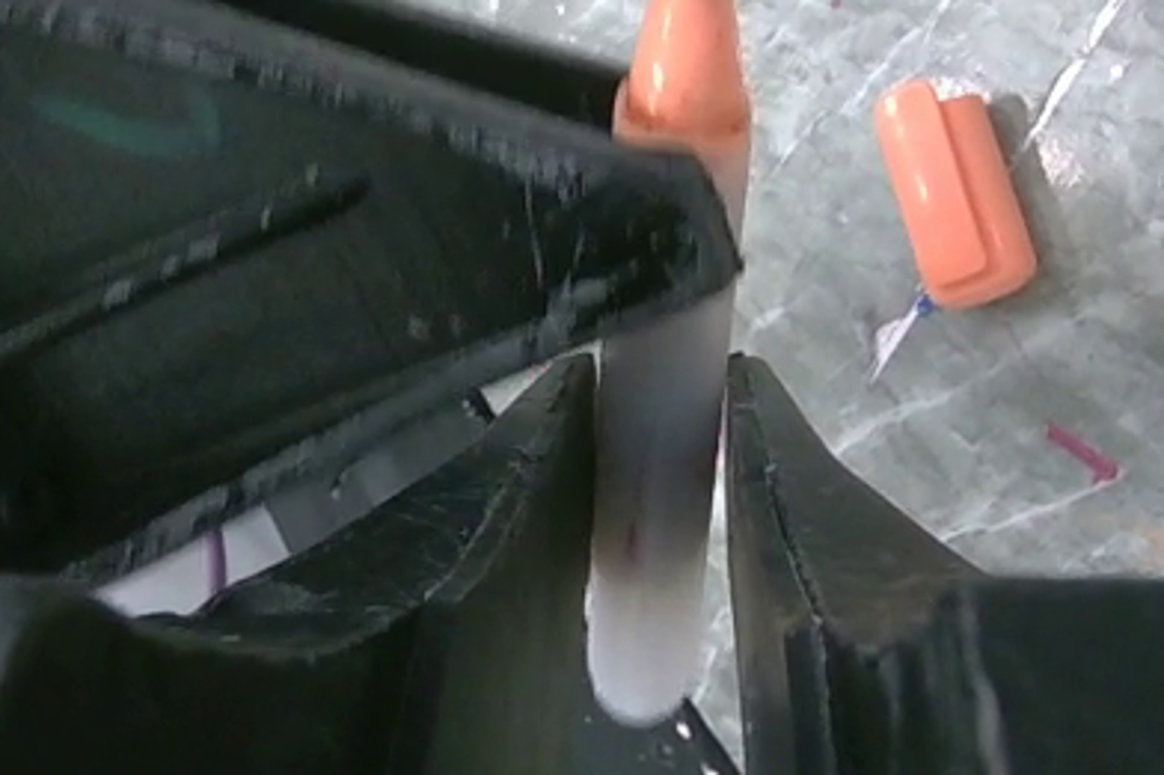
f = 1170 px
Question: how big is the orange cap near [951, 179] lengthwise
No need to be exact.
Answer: 0.05 m

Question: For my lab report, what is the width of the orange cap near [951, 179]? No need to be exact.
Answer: 0.02 m

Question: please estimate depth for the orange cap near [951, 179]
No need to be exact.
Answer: 0.23 m

